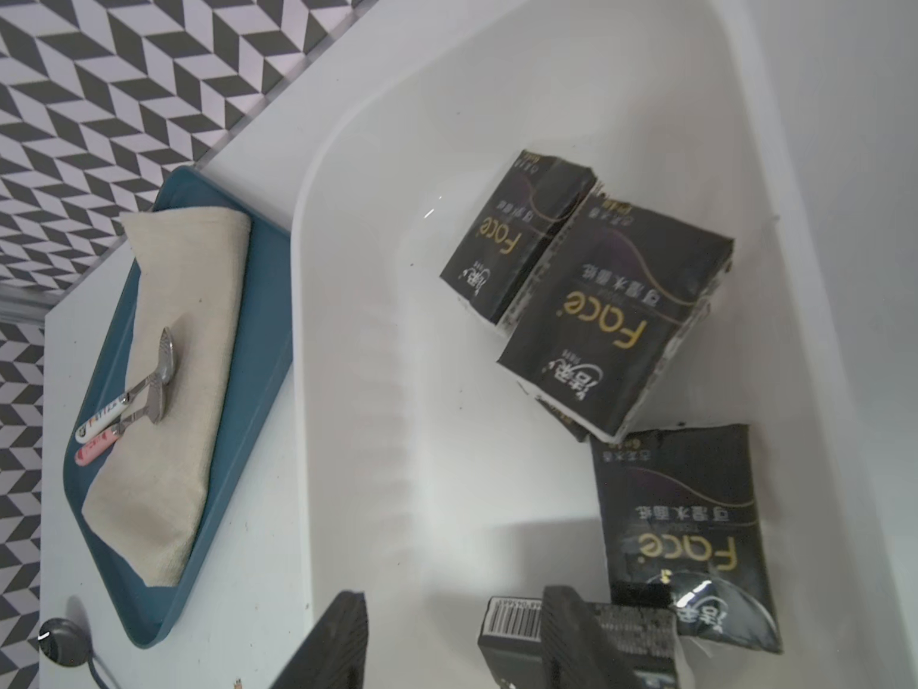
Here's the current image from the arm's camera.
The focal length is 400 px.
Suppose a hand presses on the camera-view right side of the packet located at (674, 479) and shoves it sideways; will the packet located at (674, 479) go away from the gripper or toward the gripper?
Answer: Toward the gripper
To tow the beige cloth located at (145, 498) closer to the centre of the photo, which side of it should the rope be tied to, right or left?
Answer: Right
